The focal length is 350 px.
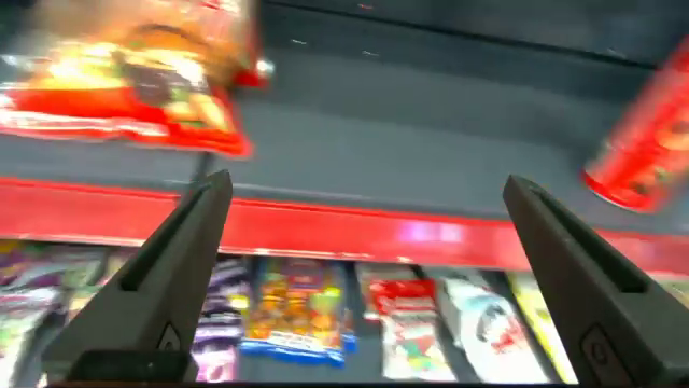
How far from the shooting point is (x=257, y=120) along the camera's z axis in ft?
0.950

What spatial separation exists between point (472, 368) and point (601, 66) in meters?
0.512

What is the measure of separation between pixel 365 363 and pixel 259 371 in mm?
141

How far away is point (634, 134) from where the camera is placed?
0.280 metres

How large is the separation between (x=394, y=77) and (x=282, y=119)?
0.172 m

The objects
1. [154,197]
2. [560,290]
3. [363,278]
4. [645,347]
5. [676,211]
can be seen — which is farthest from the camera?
[363,278]

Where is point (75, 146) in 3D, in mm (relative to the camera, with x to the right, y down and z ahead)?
(-175, -35, 227)

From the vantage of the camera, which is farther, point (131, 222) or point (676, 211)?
point (676, 211)

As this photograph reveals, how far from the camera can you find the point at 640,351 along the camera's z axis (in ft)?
0.214

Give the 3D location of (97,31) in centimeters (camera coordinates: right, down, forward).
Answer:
(-16.4, -11.1, 23.1)

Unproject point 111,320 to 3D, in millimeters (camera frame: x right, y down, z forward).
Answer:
(-45, 24, 68)

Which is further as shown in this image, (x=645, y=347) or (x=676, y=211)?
(x=676, y=211)

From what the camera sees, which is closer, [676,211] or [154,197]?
[154,197]

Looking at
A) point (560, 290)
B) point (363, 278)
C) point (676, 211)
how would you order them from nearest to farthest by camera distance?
point (560, 290), point (676, 211), point (363, 278)

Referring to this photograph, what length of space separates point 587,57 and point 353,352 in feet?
1.876

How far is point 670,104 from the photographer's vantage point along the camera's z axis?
0.260 meters

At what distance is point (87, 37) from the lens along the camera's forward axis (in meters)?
0.230

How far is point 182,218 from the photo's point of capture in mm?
98

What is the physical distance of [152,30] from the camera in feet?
0.777

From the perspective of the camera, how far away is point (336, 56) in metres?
0.416

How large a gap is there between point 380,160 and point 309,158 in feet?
0.196

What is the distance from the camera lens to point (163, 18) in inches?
9.51

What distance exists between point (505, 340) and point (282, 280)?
1.072ft
